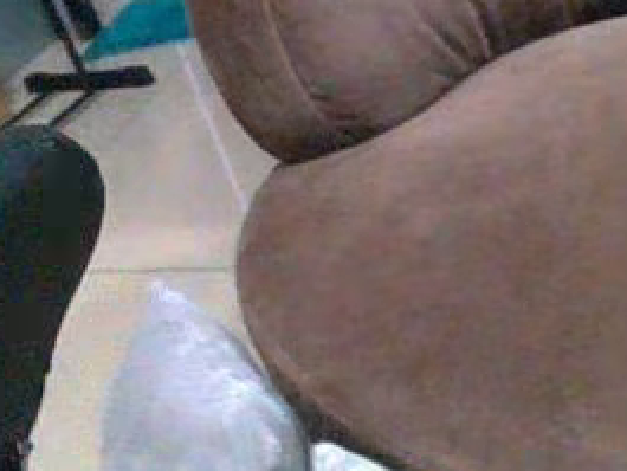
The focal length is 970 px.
Between the point at (576, 386) and the point at (580, 102), the lens is nearest to the point at (576, 386).
In terms of distance to the camera, between the point at (486, 65) and the point at (337, 429) the larger belongs to the point at (486, 65).
The distance separating the point at (337, 429) and the point at (382, 278) is roughly 10 cm.
In this image, the depth of the point at (583, 439) is roughly 49 cm.
The estimated distance from the point at (580, 102) to the point at (169, 391) is 35 cm.
Looking through the camera, the point at (169, 391) is about 66 cm away.
